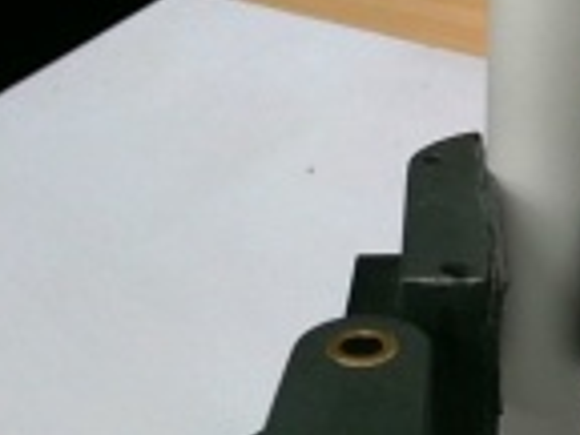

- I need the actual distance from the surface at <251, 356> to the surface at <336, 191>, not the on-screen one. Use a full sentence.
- The real-world distance between the surface at <251, 356> and the surface at <336, 191> is approximately 8.0 centimetres.
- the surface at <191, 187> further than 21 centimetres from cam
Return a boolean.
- True
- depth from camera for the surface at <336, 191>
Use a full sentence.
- The range from the camera to the surface at <336, 191> is 33.8 centimetres.
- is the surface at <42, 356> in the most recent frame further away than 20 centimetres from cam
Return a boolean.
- True
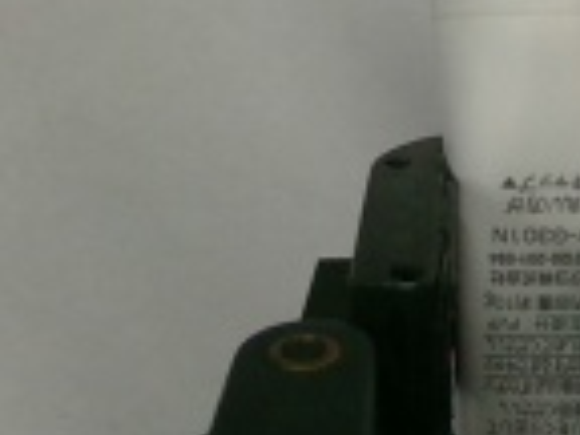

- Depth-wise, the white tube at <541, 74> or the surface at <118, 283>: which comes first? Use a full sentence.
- Between the white tube at <541, 74> and the surface at <118, 283>, the lens is nearest to the white tube at <541, 74>.
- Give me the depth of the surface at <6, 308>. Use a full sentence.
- The surface at <6, 308> lies at roughly 16.9 centimetres from the camera.
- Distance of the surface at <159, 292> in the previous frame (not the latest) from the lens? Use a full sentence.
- The distance between the lens and the surface at <159, 292> in the previous frame (not the latest) is 32.6 centimetres.
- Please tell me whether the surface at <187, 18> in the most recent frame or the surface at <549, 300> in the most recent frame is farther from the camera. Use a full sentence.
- As for the surface at <187, 18> in the most recent frame and the surface at <549, 300> in the most recent frame, the farther away is the surface at <187, 18> in the most recent frame.
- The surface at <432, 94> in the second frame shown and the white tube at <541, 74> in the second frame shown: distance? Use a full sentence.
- The direct distance between the surface at <432, 94> in the second frame shown and the white tube at <541, 74> in the second frame shown works out to 8.1 centimetres.
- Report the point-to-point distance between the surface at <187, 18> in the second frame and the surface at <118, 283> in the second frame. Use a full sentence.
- The estimated distance from the surface at <118, 283> in the second frame to the surface at <187, 18> in the second frame is 5.1 centimetres.
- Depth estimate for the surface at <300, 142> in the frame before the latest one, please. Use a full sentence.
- The distance between the lens and the surface at <300, 142> in the frame before the latest one is 37.0 centimetres.
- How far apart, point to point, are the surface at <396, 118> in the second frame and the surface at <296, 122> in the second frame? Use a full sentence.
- The surface at <296, 122> in the second frame lies at a distance from the surface at <396, 118> in the second frame of about 1.8 centimetres.
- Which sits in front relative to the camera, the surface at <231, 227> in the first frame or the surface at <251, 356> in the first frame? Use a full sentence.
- Of the surface at <231, 227> in the first frame and the surface at <251, 356> in the first frame, the one in front from the camera's view is the surface at <251, 356> in the first frame.
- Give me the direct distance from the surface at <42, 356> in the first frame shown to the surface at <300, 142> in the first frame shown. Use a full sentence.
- Between the surface at <42, 356> in the first frame shown and the surface at <300, 142> in the first frame shown, the distance is 12.6 centimetres.
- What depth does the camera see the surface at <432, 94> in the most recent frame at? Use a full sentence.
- The camera sees the surface at <432, 94> in the most recent frame at a depth of 15.7 centimetres.
